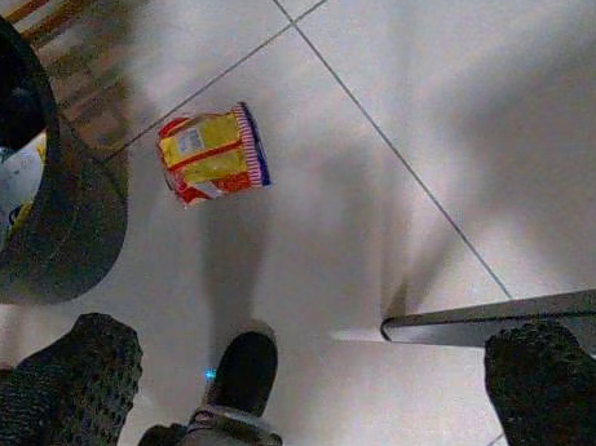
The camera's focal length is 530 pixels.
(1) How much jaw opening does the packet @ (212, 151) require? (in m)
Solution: approximately 0.113m
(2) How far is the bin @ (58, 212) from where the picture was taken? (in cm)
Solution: approximately 41.3cm
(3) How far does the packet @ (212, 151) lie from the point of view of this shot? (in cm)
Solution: approximately 58.7cm
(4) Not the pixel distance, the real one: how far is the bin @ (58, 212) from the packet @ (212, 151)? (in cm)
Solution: approximately 22.2cm
